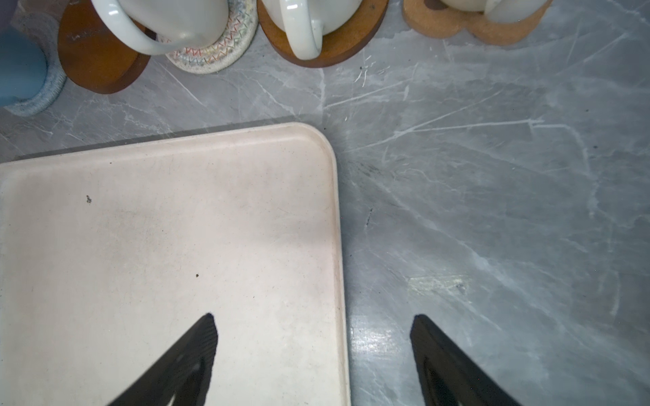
the spot at pixel [76, 43] depth from viewpoint (millimetres):
231
depth of the spot at pixel [415, 108] (millimetres):
175
sensor-to-spot at pixel [415, 263] distance (millimetres):
170
distance camera to the spot at pixel [367, 112] (millimetres):
182
Euclidean distance the spot at pixel [363, 272] to the spot at pixel [367, 112] (millimetres):
118
the spot at pixel [580, 366] z-depth (millimetres):
148
the spot at pixel [363, 272] depth value (millimetres):
177
